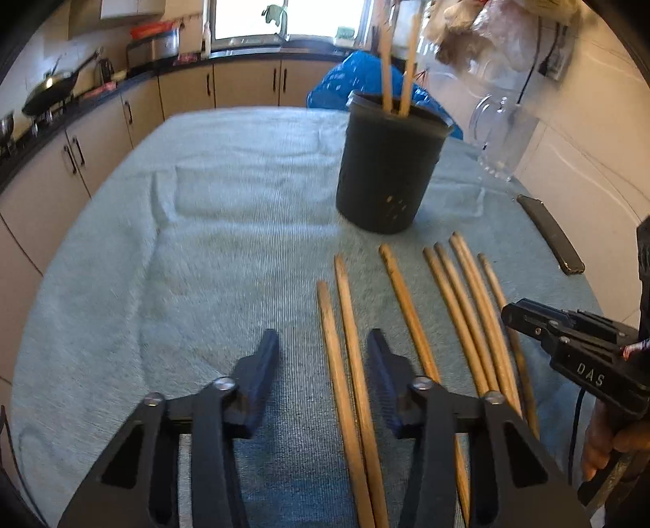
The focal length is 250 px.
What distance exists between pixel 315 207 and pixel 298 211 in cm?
1.6

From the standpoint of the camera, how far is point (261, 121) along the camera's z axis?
0.334m

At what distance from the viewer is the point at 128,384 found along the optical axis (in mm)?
103

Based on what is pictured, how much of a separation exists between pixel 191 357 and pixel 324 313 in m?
0.086

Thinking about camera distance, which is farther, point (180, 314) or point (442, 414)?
point (180, 314)

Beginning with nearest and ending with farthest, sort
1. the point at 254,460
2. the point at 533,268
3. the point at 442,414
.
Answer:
the point at 442,414, the point at 254,460, the point at 533,268

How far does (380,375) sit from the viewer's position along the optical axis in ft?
0.302

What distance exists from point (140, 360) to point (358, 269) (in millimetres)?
160

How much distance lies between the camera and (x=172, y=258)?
0.162 meters

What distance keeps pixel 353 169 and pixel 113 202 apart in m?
0.252

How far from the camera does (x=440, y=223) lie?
228 mm

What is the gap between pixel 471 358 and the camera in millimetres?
141

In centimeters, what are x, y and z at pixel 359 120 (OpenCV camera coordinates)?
(2.4, -10.2, 14.6)

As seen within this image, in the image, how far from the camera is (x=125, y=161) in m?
0.244

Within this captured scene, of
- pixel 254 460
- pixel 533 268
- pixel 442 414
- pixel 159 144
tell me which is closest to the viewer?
pixel 442 414

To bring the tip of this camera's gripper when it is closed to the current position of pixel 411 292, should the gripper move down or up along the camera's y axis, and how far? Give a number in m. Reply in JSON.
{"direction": "up", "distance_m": 0.019}

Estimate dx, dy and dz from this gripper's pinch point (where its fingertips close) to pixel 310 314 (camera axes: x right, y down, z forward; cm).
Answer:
(-0.8, -0.8, 2.2)

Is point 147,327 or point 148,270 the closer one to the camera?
point 147,327

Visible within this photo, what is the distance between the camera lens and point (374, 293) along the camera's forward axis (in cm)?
16.8

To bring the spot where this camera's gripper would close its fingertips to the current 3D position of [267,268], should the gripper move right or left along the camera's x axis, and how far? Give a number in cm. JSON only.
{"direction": "left", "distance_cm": 3.9}

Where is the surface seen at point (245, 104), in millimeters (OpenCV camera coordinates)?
(-433, -917, 1106)

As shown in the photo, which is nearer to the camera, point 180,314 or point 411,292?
point 180,314

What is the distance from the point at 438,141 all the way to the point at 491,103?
328 millimetres

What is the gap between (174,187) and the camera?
21.3cm

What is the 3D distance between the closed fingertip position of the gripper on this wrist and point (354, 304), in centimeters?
3.9

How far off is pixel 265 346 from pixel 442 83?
3.863ft

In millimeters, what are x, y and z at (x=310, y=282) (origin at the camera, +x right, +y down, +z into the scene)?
(-9, 8, 167)
